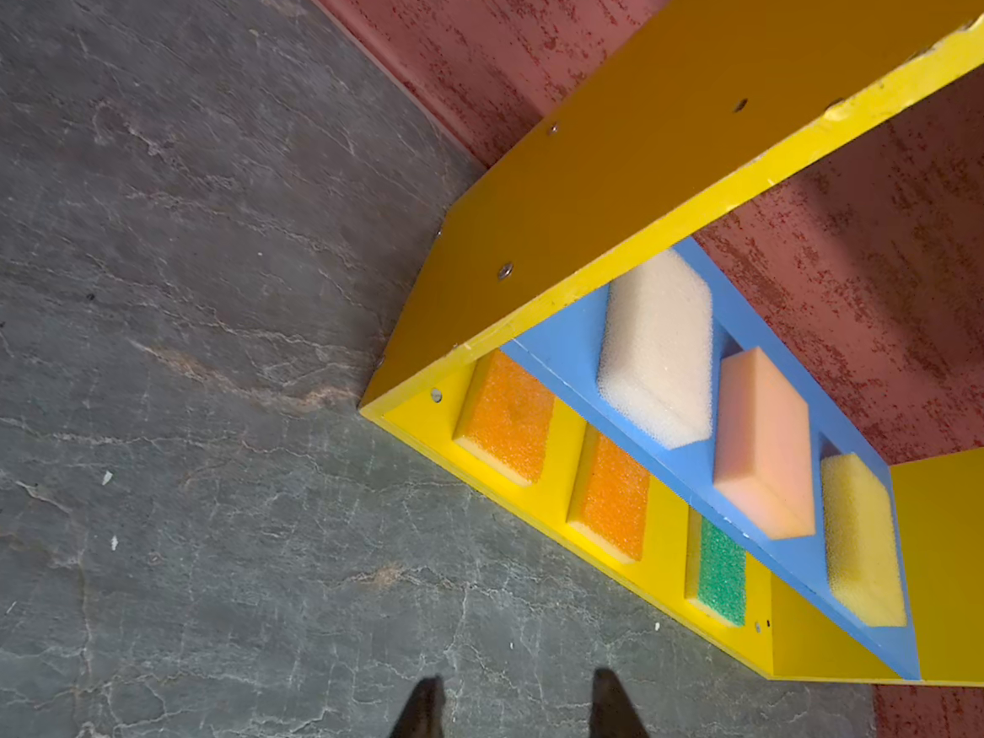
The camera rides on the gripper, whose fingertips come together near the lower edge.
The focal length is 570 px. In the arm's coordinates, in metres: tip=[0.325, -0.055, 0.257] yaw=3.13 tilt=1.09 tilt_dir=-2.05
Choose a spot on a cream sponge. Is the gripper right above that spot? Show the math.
Cream sponge: at (655, 349)
Going straight down, the gripper lands at: (153, 688)
Gap right in the image ≈ 0.169 m
Gap up in the image ≈ 0.153 m
Image right, in the arm's axes = (cos(yaw), sin(yaw)) = (cos(3.13), sin(3.13)) = (-1.000, 0.012)
Image up, in the arm's axes = (-sin(yaw), cos(yaw)) = (-0.012, -1.000)
Move = gap right · image right + gap up · image up = 0.169 · (-1.000, 0.012) + 0.153 · (-0.012, -1.000) = (-0.171, -0.151) m
Target = tip + move = (0.325, -0.055) + (-0.171, -0.151) = (0.154, -0.206) m
Distance to move = √((-0.171)² + (-0.151)²) = 0.228 m
Lined up (within 0.02 m)? 0.228 ≥ 0.02, so no
